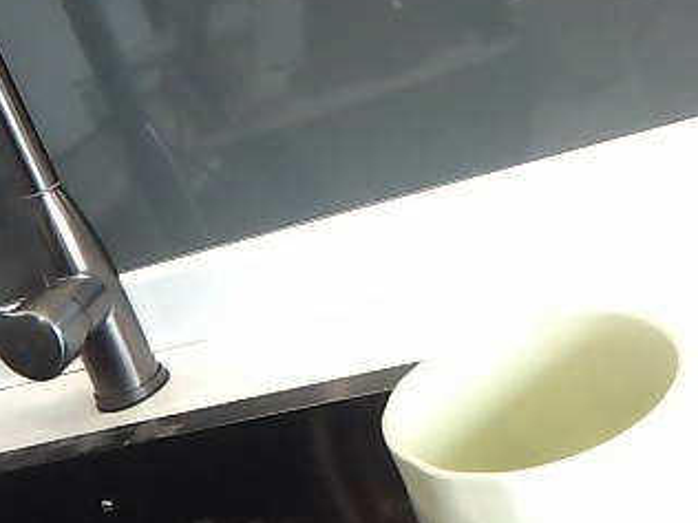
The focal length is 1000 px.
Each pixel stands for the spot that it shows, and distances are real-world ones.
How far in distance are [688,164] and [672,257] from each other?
0.184 feet

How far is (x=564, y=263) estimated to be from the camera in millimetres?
589

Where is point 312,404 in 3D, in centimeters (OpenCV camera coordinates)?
(-1.9, 7.4, 52.7)

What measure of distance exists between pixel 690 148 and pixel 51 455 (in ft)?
1.31

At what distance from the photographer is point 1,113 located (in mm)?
584

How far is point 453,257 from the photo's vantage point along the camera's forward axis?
24.31 inches

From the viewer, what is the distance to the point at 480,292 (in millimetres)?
595

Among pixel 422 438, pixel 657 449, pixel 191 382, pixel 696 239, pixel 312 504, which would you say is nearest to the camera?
pixel 657 449

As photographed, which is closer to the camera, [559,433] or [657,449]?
[657,449]

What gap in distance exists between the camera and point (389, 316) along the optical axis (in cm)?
61.0

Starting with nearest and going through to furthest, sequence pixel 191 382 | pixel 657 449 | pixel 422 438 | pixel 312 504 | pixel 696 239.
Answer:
pixel 657 449 < pixel 422 438 < pixel 312 504 < pixel 696 239 < pixel 191 382

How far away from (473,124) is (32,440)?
1.100 ft

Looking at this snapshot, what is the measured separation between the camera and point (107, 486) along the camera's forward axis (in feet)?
1.86

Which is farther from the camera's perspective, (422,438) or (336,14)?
(336,14)

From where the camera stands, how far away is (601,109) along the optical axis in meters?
0.58

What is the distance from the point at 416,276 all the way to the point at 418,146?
8.1 centimetres

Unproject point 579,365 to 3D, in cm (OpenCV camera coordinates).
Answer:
(7.3, 3.2, 32.3)

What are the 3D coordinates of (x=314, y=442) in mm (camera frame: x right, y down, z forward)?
(-17, 90, 513)

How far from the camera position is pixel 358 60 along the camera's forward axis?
602 millimetres

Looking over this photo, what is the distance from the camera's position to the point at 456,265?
2.031 ft

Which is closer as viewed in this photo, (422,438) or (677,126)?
(422,438)

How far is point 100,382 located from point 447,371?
0.36 metres

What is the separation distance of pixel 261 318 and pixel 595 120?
0.811ft
